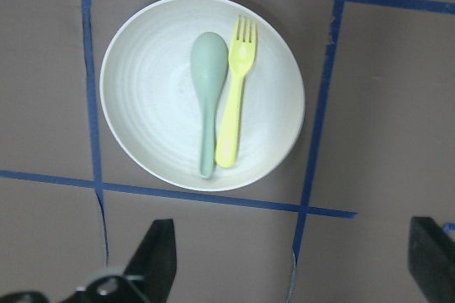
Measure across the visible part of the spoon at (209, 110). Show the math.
True size ≈ 14.9 cm
Opposite edges: (209, 32), (209, 177)
Size in the image = 177 - 32 = 145 px
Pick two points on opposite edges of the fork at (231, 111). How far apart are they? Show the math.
True size ≈ 15.4 cm
Opposite edges: (223, 167), (247, 19)
Size in the image = √((247 - 223)² + (167 - 19)²) = 150 px
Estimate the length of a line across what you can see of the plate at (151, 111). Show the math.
True size ≈ 19.7 cm
Opposite edges: (99, 93), (304, 93)
Size in the image = 304 - 99 = 205 px
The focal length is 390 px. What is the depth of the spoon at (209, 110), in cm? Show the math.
Depth = focal length × true size / size in the image = 390 × 14.9 / 145 = 40.1 cm
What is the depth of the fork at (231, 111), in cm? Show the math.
Depth = focal length × true size / size in the image = 390 × 15.4 / 150 = 40.0 cm
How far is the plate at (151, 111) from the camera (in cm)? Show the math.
Depth = focal length × true size / size in the image = 390 × 19.7 / 205 = 37.5 cm
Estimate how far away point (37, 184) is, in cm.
45.1
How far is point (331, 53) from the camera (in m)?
0.383
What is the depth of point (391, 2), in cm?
36.2
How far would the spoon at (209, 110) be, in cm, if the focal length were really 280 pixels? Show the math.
Depth = focal length × true size / size in the image = 280 × 14.9 / 145 = 28.8 cm
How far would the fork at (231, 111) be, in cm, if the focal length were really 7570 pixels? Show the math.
Depth = focal length × true size / size in the image = 7570 × 15.4 / 150 = 777.2 cm
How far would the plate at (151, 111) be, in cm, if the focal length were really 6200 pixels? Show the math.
Depth = focal length × true size / size in the image = 6200 × 19.7 / 205 = 595.8 cm
